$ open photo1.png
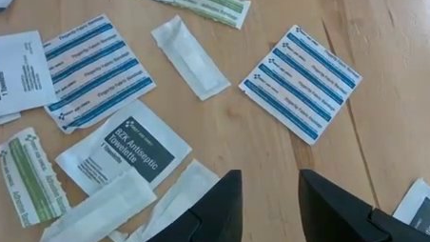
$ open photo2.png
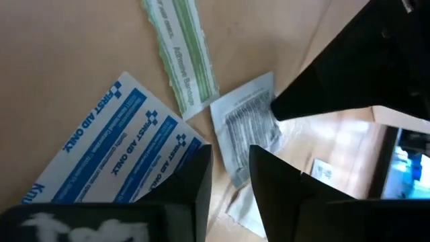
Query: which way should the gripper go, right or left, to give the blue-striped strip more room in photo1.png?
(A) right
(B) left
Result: (B) left
